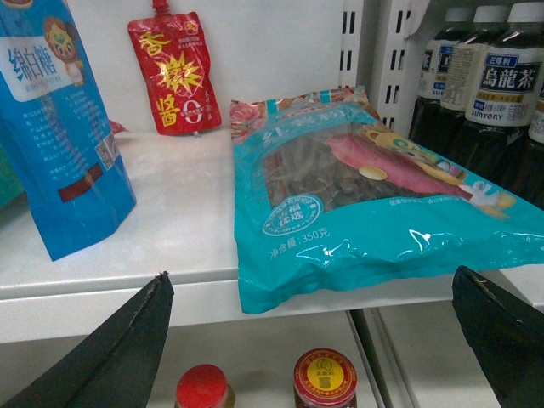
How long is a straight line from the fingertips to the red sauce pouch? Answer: 446 mm
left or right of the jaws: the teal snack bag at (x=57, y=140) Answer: left
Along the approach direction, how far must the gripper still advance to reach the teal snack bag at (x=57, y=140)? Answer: 137 mm
